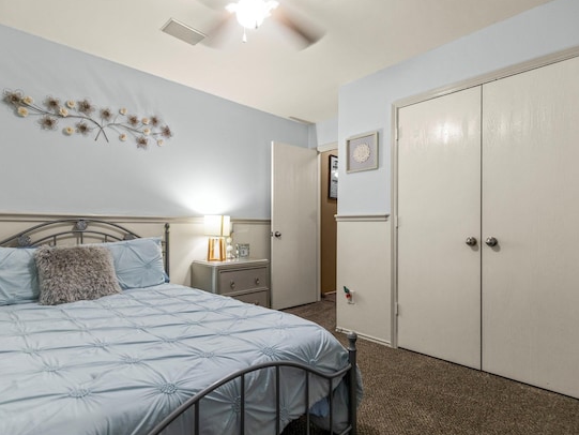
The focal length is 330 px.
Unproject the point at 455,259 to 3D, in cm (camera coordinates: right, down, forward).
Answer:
(127, 33, 261)

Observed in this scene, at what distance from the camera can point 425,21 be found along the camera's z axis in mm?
2419

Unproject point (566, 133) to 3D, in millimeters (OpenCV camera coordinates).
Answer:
(1719, -522, 2155)

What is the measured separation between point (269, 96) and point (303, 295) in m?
2.46

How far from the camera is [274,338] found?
4.59ft

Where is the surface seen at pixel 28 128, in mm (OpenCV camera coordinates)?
(-1980, -677, 2412)

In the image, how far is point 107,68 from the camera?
2827 mm

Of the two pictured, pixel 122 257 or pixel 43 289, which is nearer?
pixel 43 289

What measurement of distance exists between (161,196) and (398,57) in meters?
2.50

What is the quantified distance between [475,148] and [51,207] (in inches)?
129

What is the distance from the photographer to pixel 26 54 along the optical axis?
7.89 feet

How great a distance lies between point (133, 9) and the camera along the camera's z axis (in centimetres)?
219

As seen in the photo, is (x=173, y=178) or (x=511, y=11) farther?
(x=173, y=178)

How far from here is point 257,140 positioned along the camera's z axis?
4117mm

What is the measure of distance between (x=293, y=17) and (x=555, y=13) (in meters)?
1.69

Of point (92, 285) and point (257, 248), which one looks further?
point (257, 248)

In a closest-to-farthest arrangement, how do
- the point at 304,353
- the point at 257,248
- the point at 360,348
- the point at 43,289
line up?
the point at 304,353 < the point at 43,289 < the point at 360,348 < the point at 257,248

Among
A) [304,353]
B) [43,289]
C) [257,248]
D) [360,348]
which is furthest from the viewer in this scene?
[257,248]

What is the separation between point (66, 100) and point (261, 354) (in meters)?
2.61

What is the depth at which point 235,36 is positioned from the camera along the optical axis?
8.08 feet

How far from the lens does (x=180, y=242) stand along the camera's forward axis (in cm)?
333

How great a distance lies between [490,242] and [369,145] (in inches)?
51.9

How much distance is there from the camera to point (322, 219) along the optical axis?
513 centimetres
